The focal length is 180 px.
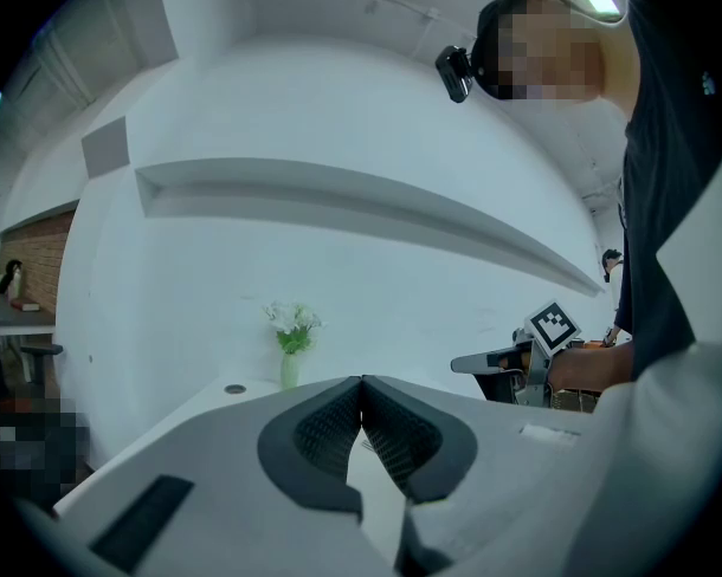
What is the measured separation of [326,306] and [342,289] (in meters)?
0.089

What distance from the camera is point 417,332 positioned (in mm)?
713

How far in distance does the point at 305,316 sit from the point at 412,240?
1.796ft

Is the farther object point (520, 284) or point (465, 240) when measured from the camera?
point (520, 284)

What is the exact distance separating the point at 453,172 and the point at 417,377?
92.2 cm

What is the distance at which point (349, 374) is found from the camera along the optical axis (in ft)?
2.073

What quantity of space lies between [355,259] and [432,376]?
60.6 cm

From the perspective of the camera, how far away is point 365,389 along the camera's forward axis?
97 millimetres

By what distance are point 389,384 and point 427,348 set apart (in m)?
0.713

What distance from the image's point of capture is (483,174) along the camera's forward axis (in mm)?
719

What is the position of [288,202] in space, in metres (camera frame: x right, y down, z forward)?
(-0.291, -0.341, 0.642)

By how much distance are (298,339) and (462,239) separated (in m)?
0.872

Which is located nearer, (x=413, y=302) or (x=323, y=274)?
(x=323, y=274)

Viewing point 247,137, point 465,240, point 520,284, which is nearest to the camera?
point 247,137

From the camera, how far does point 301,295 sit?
621mm

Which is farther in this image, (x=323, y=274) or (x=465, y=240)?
(x=465, y=240)

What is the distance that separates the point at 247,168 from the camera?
0.513m

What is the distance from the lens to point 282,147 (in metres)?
0.490

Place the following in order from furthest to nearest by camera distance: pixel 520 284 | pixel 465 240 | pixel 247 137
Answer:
pixel 520 284, pixel 465 240, pixel 247 137

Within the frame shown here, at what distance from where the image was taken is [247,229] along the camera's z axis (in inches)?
23.49

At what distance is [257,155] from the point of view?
46.8 centimetres

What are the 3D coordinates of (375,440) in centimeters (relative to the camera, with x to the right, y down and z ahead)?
(0.8, 8.8, 8.5)

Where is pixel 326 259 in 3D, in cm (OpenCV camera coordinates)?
(-13.1, -10.8, 65.5)
